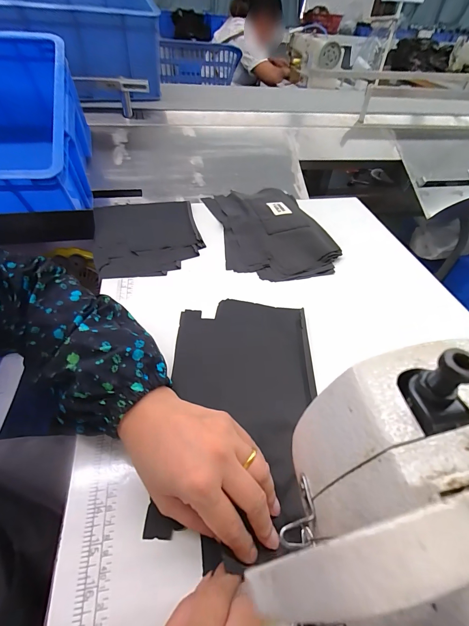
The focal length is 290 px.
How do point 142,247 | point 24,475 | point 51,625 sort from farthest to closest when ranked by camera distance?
point 142,247, point 24,475, point 51,625

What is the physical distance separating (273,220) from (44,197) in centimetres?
42.5

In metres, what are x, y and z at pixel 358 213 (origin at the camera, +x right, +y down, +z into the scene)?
(0.278, -0.222, 0.657)

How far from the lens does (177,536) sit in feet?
0.79

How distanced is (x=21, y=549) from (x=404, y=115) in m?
1.38

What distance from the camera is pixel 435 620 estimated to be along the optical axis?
0.07m

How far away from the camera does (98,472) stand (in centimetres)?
26.8

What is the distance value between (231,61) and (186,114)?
646 mm

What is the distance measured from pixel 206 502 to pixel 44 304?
0.790ft

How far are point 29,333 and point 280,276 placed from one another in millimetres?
338

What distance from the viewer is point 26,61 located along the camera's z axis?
623mm

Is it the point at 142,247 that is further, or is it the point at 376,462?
the point at 142,247

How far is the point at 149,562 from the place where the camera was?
0.23 m

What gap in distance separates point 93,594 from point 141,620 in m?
0.04

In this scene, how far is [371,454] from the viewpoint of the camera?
0.297 ft

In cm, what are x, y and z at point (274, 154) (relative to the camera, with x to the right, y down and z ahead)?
(11.5, -46.1, 85.1)

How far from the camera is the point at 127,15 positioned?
699 mm

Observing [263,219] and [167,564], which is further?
[263,219]

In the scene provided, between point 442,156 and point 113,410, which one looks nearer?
point 113,410

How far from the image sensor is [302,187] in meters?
0.82

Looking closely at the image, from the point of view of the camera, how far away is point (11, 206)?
1.784 ft

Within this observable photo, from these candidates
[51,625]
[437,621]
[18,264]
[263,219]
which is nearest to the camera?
[437,621]

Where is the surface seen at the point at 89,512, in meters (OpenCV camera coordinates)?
(-0.123, 0.168, 0.248)
